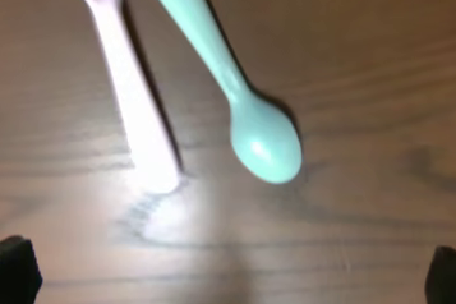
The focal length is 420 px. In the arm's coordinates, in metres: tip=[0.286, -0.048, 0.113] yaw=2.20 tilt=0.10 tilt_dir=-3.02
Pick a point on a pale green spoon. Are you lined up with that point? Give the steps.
Pale green spoon: at (262, 130)
Where the gripper would land: (215, 108)
Offset right in the image ≈ 0.025 m
Offset up in the image ≈ -0.010 m
Image right, in the arm's axes = (cos(yaw), sin(yaw)) = (cos(2.20), sin(2.20)) = (-0.589, 0.808)
Image up, in the arm's axes = (-sin(yaw), cos(yaw)) = (-0.808, -0.589)
Move = offset right · image right + offset up · image up = 0.025 · (-0.589, 0.808) + (-0.010) · (-0.808, -0.589) = (-0.007, 0.026) m
New position = tip + move = (0.286, -0.048) + (-0.007, 0.026) = (0.279, -0.022) m
Distance to move = √((-0.007)² + 0.026²) = 0.027 m
Lined up (within 0.02 m)? 0.027 ≥ 0.02, so no
